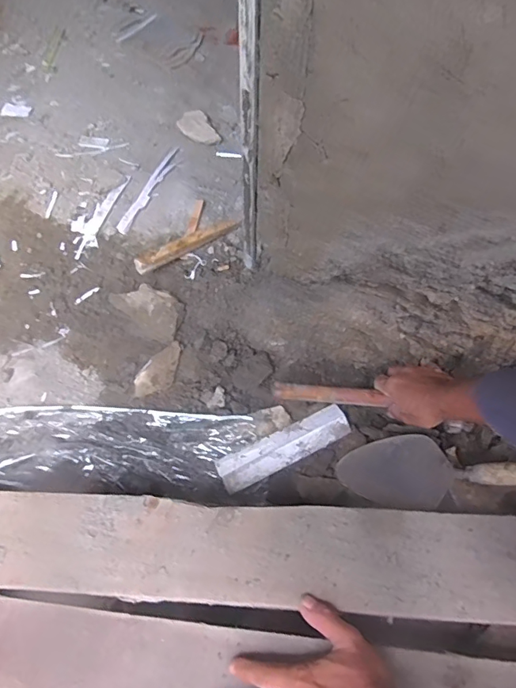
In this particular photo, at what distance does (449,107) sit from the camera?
0.407 m

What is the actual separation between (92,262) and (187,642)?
642 mm

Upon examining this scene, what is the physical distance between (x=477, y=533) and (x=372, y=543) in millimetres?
124

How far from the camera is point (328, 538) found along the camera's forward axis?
0.540 meters

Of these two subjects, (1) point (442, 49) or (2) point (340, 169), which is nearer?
(1) point (442, 49)

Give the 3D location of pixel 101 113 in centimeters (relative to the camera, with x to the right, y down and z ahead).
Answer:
(-38.7, -56.9, 111.5)

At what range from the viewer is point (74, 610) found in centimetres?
53.4

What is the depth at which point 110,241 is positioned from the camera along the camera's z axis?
2.858 feet

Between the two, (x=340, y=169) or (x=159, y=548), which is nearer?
(x=340, y=169)

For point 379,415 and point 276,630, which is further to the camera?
point 379,415

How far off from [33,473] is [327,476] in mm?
444

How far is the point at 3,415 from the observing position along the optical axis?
0.729m

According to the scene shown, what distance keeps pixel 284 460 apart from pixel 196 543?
0.656ft

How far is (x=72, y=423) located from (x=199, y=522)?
11.70 inches

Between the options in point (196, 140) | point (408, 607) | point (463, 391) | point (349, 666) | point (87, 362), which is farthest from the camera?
point (196, 140)

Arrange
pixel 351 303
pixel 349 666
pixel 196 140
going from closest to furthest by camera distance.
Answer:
1. pixel 349 666
2. pixel 351 303
3. pixel 196 140

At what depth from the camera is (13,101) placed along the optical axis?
115.7cm

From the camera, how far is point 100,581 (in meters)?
0.531

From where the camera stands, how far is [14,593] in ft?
1.786

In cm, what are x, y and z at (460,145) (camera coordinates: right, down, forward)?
(19.5, -19.1, 43.6)

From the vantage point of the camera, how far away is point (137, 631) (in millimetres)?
517

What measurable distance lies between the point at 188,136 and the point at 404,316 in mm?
688

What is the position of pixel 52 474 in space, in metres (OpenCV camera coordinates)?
(-0.314, 0.199, 0.691)
